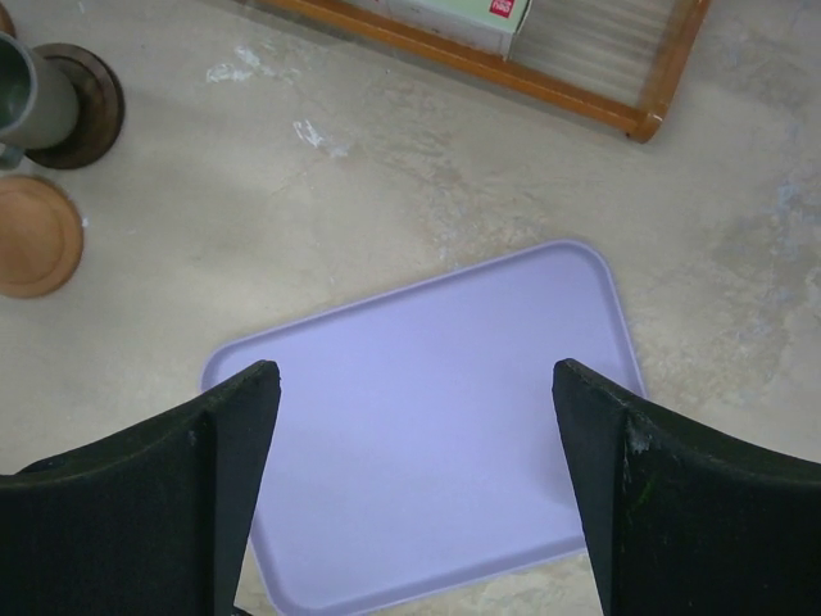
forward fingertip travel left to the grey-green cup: 227 mm
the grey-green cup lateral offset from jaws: 242 mm left
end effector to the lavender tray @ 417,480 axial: 57 mm
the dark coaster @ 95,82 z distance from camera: 363 mm
